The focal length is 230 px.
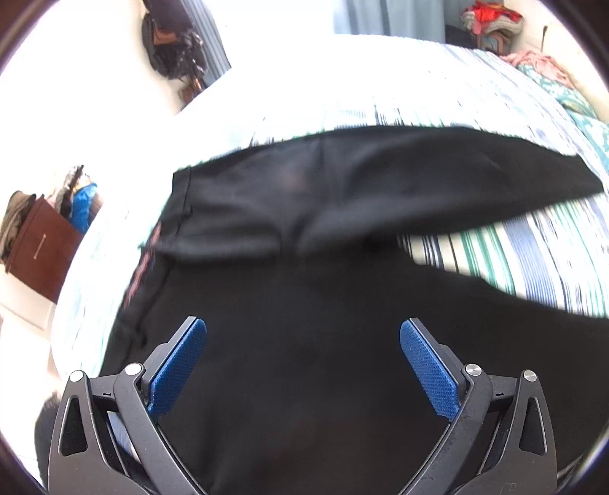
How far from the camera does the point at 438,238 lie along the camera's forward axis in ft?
0.615

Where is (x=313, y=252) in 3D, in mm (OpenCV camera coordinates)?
(9, 1, 186)

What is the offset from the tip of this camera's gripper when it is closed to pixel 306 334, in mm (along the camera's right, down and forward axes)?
(4, 22, 24)

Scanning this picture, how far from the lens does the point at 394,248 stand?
7.20 inches

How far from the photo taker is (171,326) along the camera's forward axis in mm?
178

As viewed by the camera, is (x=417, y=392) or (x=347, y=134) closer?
(x=417, y=392)

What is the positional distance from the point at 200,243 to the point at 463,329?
9.45 inches

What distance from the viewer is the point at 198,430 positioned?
0.408 ft

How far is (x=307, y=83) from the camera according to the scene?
463mm

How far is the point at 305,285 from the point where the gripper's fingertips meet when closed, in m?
0.045

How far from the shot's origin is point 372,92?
385mm

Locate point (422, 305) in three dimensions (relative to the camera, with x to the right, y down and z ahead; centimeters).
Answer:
(8.8, 3.9, 15.2)

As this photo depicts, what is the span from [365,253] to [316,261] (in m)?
0.040

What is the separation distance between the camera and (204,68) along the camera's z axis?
5.060 feet

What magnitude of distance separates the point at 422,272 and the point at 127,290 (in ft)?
1.021

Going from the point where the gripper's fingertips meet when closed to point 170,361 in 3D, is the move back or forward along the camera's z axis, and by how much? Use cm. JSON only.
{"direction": "back", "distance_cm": 5.8}

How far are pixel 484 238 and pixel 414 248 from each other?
82mm

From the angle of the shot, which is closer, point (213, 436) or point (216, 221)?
point (213, 436)

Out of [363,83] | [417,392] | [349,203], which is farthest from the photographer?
[363,83]

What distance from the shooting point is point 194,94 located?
1.777 metres

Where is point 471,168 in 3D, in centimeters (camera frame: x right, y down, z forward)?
(21.0, -10.3, 22.1)

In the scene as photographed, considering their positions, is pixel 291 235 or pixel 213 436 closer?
pixel 213 436

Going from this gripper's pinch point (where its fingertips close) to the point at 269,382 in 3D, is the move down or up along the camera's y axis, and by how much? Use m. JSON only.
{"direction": "down", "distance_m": 0.053}

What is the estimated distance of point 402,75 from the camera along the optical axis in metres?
0.445

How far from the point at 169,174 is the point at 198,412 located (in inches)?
14.46

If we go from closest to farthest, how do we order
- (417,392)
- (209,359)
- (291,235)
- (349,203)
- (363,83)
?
(417,392), (209,359), (291,235), (349,203), (363,83)

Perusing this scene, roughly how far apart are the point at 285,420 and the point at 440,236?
19.6cm
